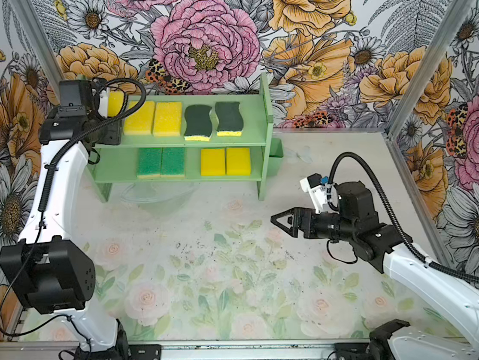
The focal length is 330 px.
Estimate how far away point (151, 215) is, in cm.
101.8
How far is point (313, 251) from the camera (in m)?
0.934
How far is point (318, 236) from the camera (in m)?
0.729
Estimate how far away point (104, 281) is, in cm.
87.6
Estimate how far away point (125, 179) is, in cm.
94.2
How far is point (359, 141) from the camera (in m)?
1.239
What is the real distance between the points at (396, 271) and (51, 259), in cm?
54.7
